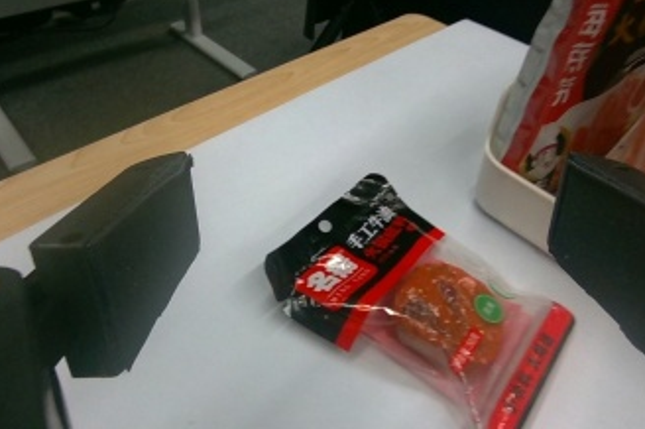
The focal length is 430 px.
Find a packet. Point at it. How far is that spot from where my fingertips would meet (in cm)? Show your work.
Where the fingertips would meet: pixel (364, 174), depth ≈ 10.8 cm
Packet: pixel (372, 278), depth ≈ 24.1 cm
Forward = object depth - fingertip depth = 24.1 - 10.8 = 13.3 cm
Right of the fingertips ≈ 1.0 cm
Down from the fingertips ≈ 5.3 cm
Straight-line distance = √(forward² + right² + down²) = √(13.3² + 1.0² + 5.3²) = 14.4 cm
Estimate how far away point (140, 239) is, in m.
0.075
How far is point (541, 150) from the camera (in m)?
0.261
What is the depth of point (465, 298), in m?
0.233
